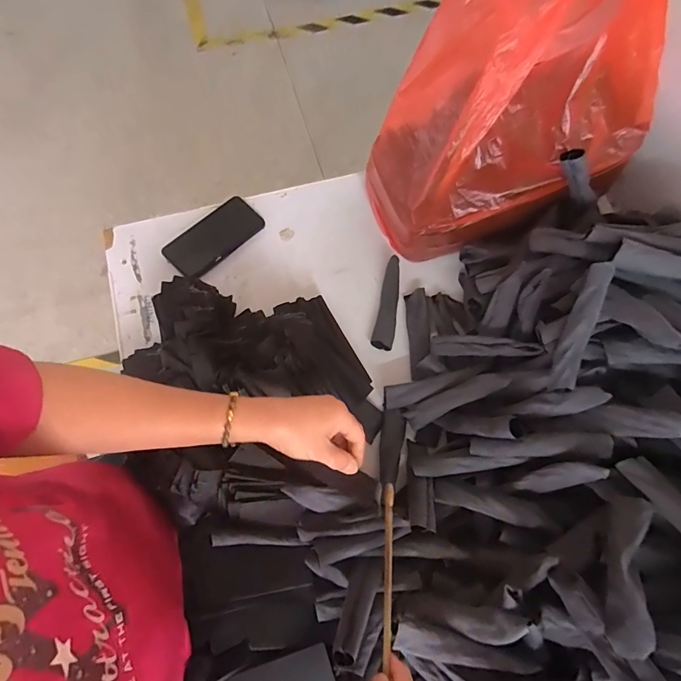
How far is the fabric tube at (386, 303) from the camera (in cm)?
66.1
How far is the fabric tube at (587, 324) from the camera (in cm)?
47.8
